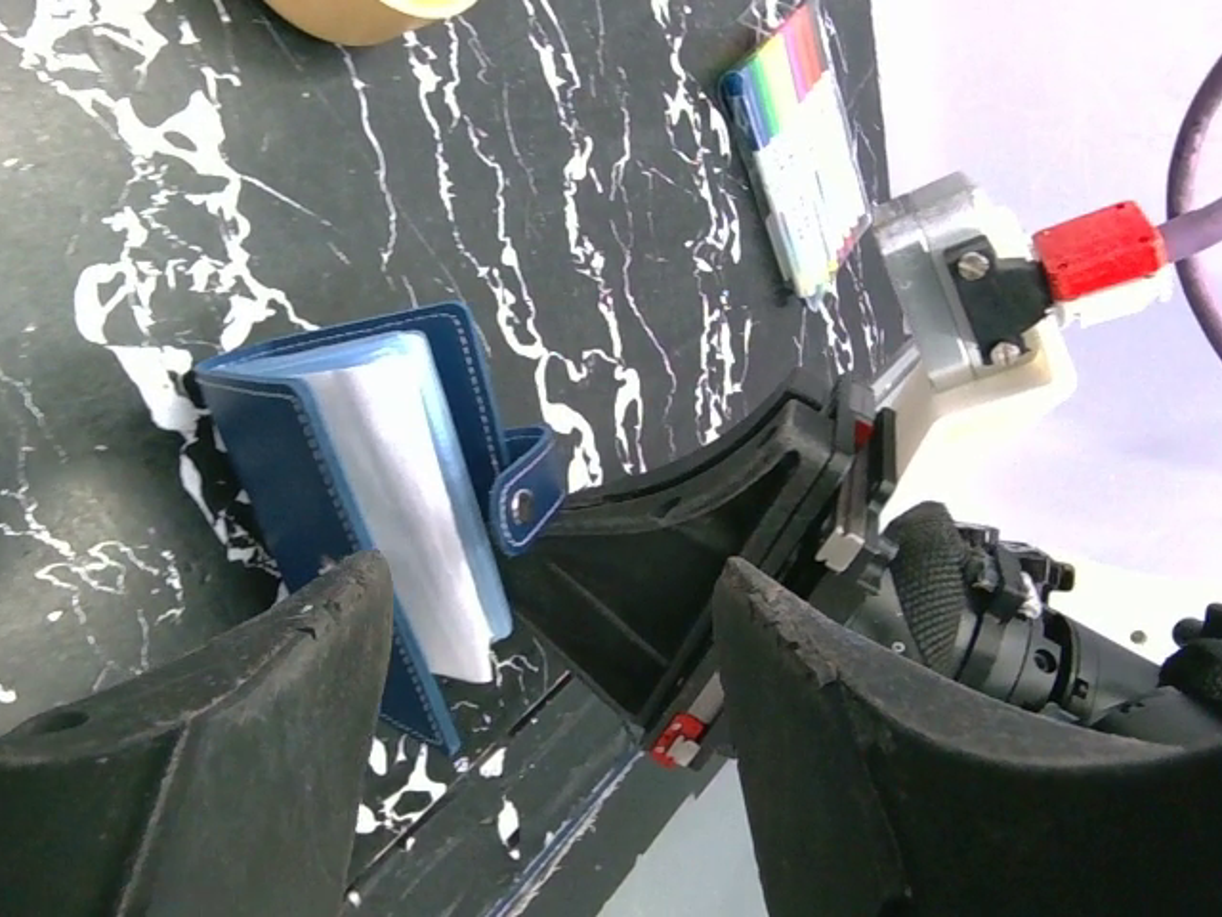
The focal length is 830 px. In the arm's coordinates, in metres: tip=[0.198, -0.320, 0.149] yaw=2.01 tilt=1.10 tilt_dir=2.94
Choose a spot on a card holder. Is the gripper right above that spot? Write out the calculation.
Card holder: pixel (329, 449)
Going straight down, the gripper lands at: (201, 502)
Gap right in the image ≈ 0.000 m
Gap up in the image ≈ 0.017 m
Image right, in the arm's axes = (cos(yaw), sin(yaw)) = (cos(2.01), sin(2.01)) = (-0.425, 0.905)
Image up, in the arm's axes = (-sin(yaw), cos(yaw)) = (-0.905, -0.425)
Move = gap right × image right + gap up × image up = 0.000 × (-0.425, 0.905) + 0.017 × (-0.905, -0.425) = (-0.015, -0.007) m
Goal = tip + move = (0.198, -0.320) + (-0.015, -0.007) = (0.183, -0.327) m
Distance to move = √((-0.015)² + (-0.007)²) = 0.017 m
Lined up (within 0.02 m)? 0.017 < 0.02, so yes
